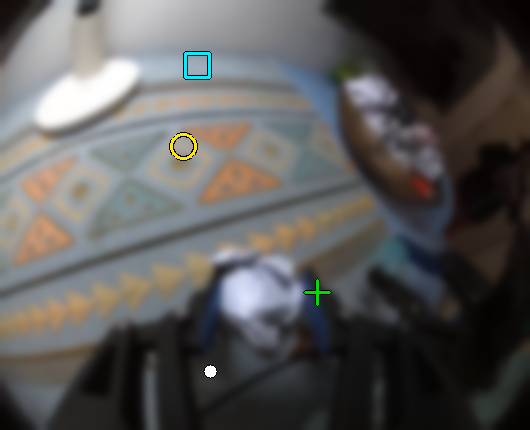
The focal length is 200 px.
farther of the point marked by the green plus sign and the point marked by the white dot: The point marked by the white dot
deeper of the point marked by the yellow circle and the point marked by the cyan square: The point marked by the cyan square
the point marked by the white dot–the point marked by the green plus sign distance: 0.098 metres
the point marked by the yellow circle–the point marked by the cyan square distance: 0.179 metres
